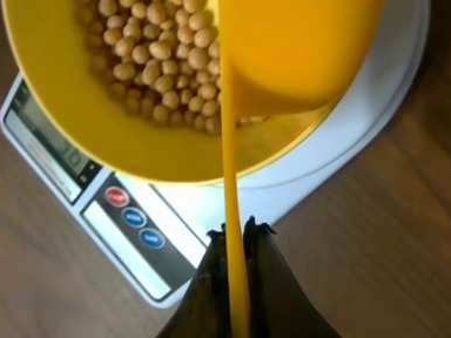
remaining end effector advance to the yellow bowl at pixel [35, 69] ... 5.3 cm
tool-frame up/down offset to the yellow bowl at pixel [35, 69] ... 3.5 cm up
lateral move to align with the yellow bowl at pixel [35, 69] ... 6.6 cm to the left
